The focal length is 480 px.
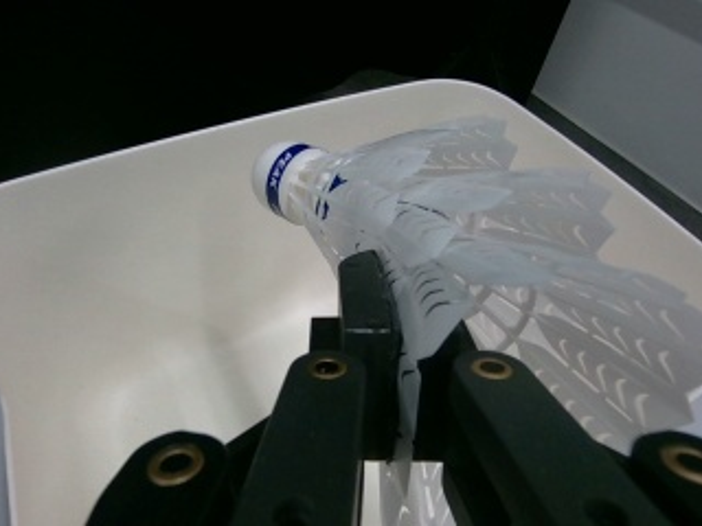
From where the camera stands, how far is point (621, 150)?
136.8 centimetres

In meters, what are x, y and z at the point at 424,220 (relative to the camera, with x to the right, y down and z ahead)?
(0.015, -0.009, 0.098)

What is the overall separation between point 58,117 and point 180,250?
2.989 feet

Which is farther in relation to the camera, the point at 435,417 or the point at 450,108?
the point at 450,108

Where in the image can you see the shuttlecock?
[446, 231]

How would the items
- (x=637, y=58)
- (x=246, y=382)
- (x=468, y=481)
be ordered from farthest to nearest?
(x=637, y=58) > (x=246, y=382) > (x=468, y=481)

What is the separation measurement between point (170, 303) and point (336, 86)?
3.348 feet

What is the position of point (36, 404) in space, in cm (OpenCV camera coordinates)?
(-13.8, 6.2, 20.5)

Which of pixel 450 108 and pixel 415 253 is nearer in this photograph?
pixel 415 253

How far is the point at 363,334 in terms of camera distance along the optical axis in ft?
0.255

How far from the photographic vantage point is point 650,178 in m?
1.333

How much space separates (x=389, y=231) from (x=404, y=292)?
16mm

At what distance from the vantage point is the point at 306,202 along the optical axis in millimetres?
132

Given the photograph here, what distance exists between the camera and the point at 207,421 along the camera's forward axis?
0.264 m

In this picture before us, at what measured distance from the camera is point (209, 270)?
0.259 meters

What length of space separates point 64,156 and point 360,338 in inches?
45.30

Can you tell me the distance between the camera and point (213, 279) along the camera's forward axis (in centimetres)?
26.5

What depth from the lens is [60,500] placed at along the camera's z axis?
0.195 m
